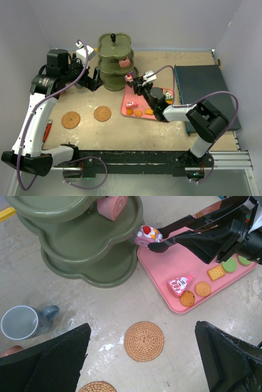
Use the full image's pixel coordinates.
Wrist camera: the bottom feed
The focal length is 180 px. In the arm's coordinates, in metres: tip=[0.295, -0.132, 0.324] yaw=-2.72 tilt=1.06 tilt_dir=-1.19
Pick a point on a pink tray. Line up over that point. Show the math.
Pink tray: at (163, 263)
Going straight down, the gripper lands at: (141, 333)
Error right in the picture ≈ 0.056 m
Error up in the picture ≈ 0.190 m
Picture right, in the arm's axes = (cos(yaw), sin(yaw)) = (cos(-2.72), sin(-2.72)) = (-0.912, -0.409)
Picture up, in the arm's axes = (-sin(yaw), cos(yaw)) = (0.409, -0.912)
Move = error right · picture right + error up · picture up = 0.056 · (-0.912, -0.409) + 0.190 · (0.409, -0.912) = (0.027, -0.196) m
Target = tip + move = (0.295, -0.132) + (0.027, -0.196) = (0.322, -0.328) m
Length of the move = √(0.027² + (-0.196)²) = 0.198 m
Already lined up (within 0.02 m)? 0.198 ≥ 0.02, so no
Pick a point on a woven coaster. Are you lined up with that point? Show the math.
Woven coaster: at (143, 341)
Going straight down, the gripper lands at: (141, 333)
Error right in the picture ≈ 0.005 m
Error up in the picture ≈ -0.020 m
Picture right, in the arm's axes = (cos(yaw), sin(yaw)) = (cos(-2.72), sin(-2.72)) = (-0.912, -0.409)
Picture up, in the arm's axes = (-sin(yaw), cos(yaw)) = (0.409, -0.912)
Move = error right · picture right + error up · picture up = 0.005 · (-0.912, -0.409) + (-0.020) · (0.409, -0.912) = (-0.013, 0.016) m
Target = tip + move = (0.295, -0.132) + (-0.013, 0.016) = (0.282, -0.116) m
Length of the move = √((-0.013)² + 0.016²) = 0.021 m
Lined up (within 0.02 m)? 0.021 ≥ 0.02, so no
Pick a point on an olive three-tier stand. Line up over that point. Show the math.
Olive three-tier stand: at (73, 239)
Going straight down, the gripper lands at: (141, 333)
Error right in the picture ≈ -0.140 m
Error up in the picture ≈ 0.178 m
Picture right, in the arm's axes = (cos(yaw), sin(yaw)) = (cos(-2.72), sin(-2.72)) = (-0.912, -0.409)
Picture up, in the arm's axes = (-sin(yaw), cos(yaw)) = (0.409, -0.912)
Move = error right · picture right + error up · picture up = -0.140 · (-0.912, -0.409) + 0.178 · (0.409, -0.912) = (0.200, -0.105) m
Target = tip + move = (0.295, -0.132) + (0.200, -0.105) = (0.495, -0.237) m
Length of the move = √(0.200² + (-0.105)²) = 0.226 m
Already lined up (within 0.02 m)? 0.226 ≥ 0.02, so no
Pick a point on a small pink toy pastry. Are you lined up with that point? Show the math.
Small pink toy pastry: at (144, 233)
Going straight down, the gripper lands at: (141, 333)
Error right in the picture ≈ 0.001 m
Error up in the picture ≈ 0.202 m
Picture right, in the arm's axes = (cos(yaw), sin(yaw)) = (cos(-2.72), sin(-2.72)) = (-0.912, -0.409)
Picture up, in the arm's axes = (-sin(yaw), cos(yaw)) = (0.409, -0.912)
Move = error right · picture right + error up · picture up = 0.001 · (-0.912, -0.409) + 0.202 · (0.409, -0.912) = (0.082, -0.185) m
Target = tip + move = (0.295, -0.132) + (0.082, -0.185) = (0.377, -0.317) m
Length of the move = √(0.082² + (-0.185)²) = 0.202 m
Lined up (within 0.02 m)? 0.202 ≥ 0.02, so no
